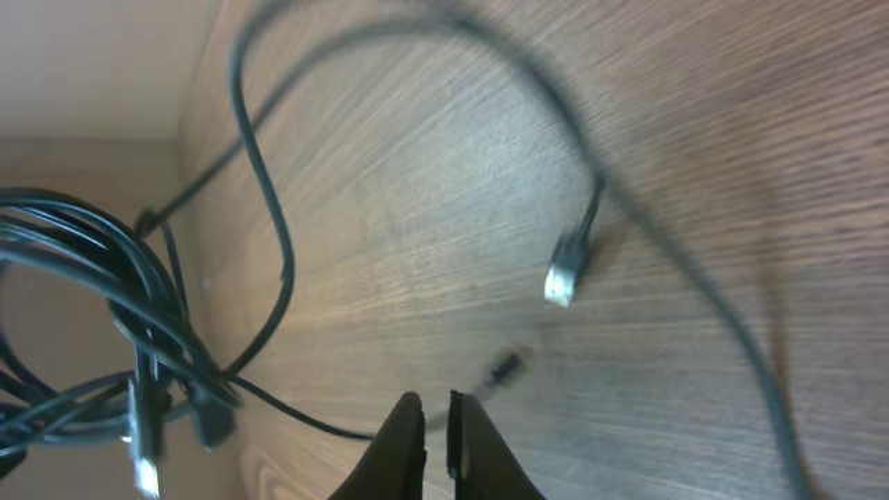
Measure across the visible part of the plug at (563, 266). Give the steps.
True size: about 1.6 cm
Edge pixels: (550, 262), (583, 273)
Size in pixels = sqrt((583 - 550)^2 + (273 - 262)^2) = 35 px
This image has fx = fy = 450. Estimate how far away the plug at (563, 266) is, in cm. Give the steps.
Distance from the camera = focal length * true size / size in pixels = 450 * 1.6 / 35 = 20.6 cm
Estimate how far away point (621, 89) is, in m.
0.169
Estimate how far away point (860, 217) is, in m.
0.123
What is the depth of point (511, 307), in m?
0.230
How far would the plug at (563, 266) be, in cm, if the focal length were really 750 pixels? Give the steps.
Distance from the camera = focal length * true size / size in pixels = 750 * 1.6 / 35 = 34.3 cm
